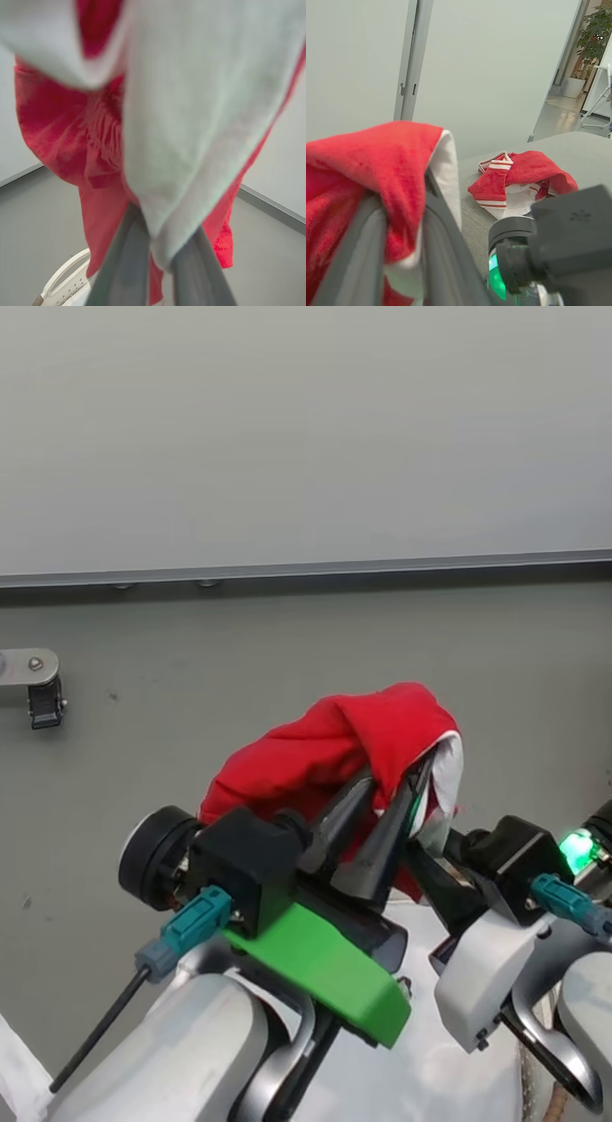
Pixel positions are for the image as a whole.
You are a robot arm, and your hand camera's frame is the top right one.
| extra camera distance pixel (340, 31) compared to pixel (392, 162) | 17.0 inches |
| pixel (404, 6) z-depth | 24.1 inches |
| Distance (pixel (404, 6), pixel (392, 162)) | 26.3 inches |
| viewer distance to pixel (497, 34) | 36.4 inches |
| pixel (376, 201) camera distance | 3.0 inches |
| pixel (511, 140) distance from viewpoint | 53.8 inches |
